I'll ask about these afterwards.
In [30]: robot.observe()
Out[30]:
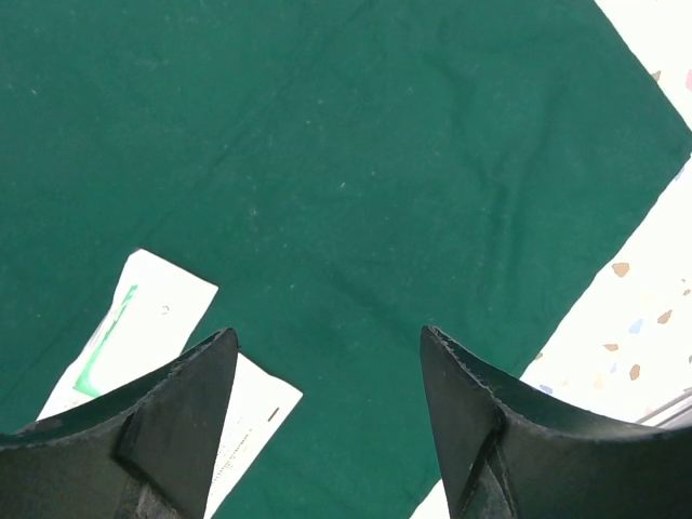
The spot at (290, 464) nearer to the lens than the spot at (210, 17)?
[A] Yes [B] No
B
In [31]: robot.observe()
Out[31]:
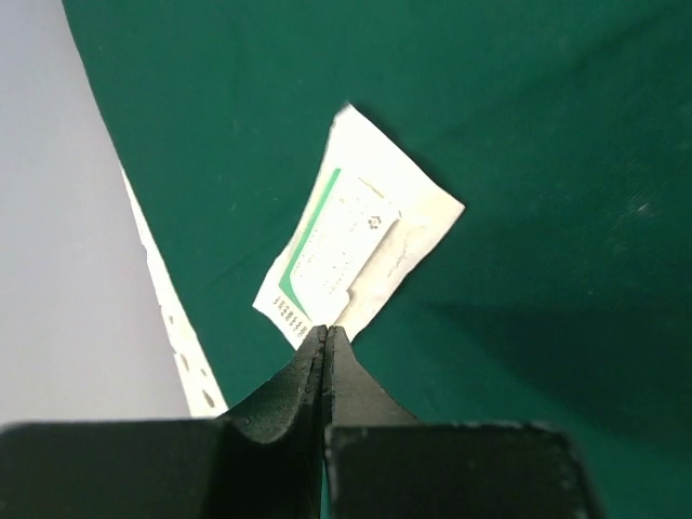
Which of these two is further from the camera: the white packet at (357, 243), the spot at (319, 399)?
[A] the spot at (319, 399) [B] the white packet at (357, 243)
B
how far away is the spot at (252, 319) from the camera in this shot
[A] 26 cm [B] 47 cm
A
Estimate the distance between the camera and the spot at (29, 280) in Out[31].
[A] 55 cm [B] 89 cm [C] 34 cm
C
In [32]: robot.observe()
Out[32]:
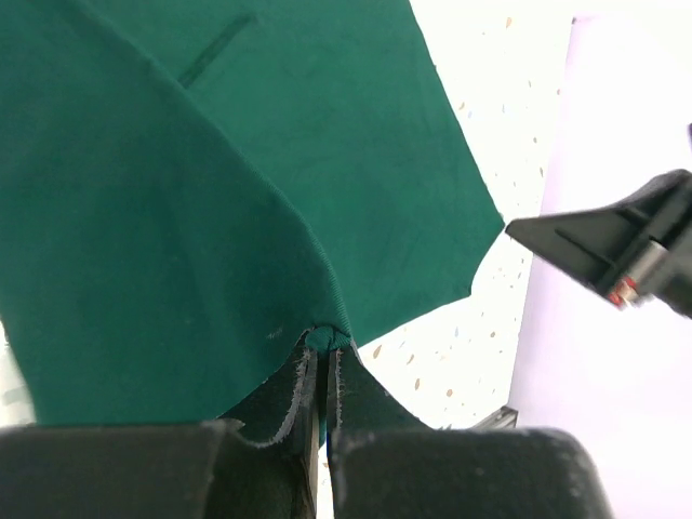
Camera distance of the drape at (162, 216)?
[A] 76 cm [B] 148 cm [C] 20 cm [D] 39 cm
C
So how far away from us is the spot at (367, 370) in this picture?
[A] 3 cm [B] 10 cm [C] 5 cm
B
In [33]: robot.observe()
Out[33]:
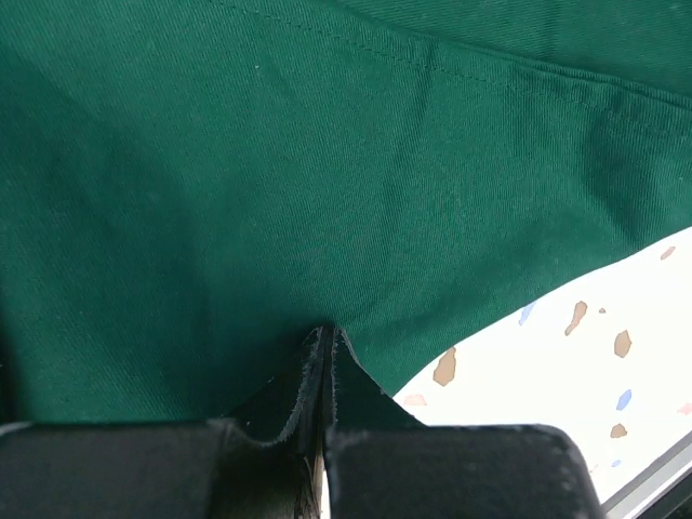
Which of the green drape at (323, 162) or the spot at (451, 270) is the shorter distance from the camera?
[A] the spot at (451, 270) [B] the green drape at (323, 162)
B
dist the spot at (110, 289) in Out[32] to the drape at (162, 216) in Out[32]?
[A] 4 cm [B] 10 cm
A
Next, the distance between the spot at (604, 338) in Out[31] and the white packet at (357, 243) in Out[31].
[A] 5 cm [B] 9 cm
B
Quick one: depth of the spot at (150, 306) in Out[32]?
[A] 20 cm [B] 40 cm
A
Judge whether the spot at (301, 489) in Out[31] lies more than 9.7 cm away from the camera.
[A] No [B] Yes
A
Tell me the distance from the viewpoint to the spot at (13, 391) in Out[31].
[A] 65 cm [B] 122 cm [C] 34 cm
C
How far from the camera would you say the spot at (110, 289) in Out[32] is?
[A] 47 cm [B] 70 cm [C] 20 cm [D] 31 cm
C
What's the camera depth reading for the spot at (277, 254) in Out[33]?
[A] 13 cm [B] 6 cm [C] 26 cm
A
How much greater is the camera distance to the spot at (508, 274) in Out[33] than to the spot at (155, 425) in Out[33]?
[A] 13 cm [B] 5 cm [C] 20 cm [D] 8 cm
A
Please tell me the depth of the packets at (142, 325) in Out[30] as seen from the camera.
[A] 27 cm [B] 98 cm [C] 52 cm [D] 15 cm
A
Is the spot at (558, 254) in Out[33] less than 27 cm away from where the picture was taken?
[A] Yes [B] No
A
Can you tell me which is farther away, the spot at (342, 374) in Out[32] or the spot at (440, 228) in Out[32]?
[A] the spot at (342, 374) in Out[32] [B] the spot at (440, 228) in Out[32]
B
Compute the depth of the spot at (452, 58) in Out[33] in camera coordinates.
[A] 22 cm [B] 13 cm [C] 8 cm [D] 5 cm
B
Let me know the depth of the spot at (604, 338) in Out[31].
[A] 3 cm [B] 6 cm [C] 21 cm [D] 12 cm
D
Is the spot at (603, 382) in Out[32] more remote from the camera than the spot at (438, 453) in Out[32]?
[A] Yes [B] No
A
